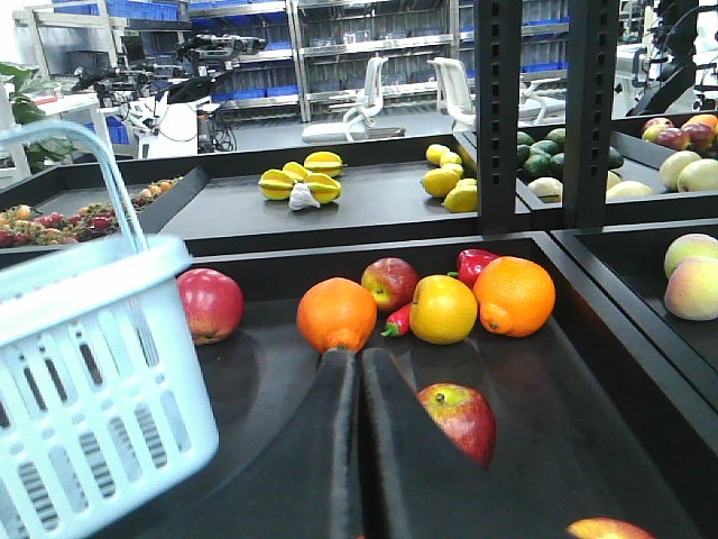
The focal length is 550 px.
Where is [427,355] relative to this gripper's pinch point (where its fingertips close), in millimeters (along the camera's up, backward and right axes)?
(-87, -520, 80)

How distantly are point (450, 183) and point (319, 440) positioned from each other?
111.5 cm

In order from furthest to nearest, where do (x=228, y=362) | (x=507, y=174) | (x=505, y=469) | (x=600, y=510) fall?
(x=507, y=174) > (x=228, y=362) > (x=505, y=469) > (x=600, y=510)

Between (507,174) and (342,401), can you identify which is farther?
(507,174)

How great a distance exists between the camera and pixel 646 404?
0.465 m

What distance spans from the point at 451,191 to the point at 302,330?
533 millimetres

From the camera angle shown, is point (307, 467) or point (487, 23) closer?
point (307, 467)

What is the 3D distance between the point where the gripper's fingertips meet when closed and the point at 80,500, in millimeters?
302

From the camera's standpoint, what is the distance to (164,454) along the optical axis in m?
0.365

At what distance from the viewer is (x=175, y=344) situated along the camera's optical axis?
0.356m

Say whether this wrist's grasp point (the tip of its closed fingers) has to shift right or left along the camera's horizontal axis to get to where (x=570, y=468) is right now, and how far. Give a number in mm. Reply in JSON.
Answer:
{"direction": "right", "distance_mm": 175}

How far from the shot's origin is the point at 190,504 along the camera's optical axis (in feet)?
1.498

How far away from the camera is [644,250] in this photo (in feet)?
2.514

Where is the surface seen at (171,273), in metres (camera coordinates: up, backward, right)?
(-0.012, -0.348, -0.117)

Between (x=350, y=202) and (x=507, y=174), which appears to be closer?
(x=507, y=174)

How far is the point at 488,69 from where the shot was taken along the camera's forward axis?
2.369 feet

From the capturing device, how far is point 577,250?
711 millimetres

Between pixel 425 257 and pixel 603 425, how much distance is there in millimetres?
341

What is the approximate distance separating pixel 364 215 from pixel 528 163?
1.307ft

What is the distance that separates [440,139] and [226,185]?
58.3cm

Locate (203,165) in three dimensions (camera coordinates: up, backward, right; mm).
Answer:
(246, -1543, -430)

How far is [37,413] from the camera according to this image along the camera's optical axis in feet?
1.050

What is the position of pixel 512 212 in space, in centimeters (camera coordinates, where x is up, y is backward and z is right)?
(6.0, -79.9, 22.0)

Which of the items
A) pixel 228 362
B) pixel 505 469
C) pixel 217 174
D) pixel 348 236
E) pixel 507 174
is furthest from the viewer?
pixel 217 174

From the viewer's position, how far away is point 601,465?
46.2 cm

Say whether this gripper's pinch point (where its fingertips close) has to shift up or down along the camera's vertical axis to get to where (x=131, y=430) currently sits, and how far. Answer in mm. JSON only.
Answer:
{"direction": "down", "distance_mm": 82}

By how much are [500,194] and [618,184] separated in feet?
0.927
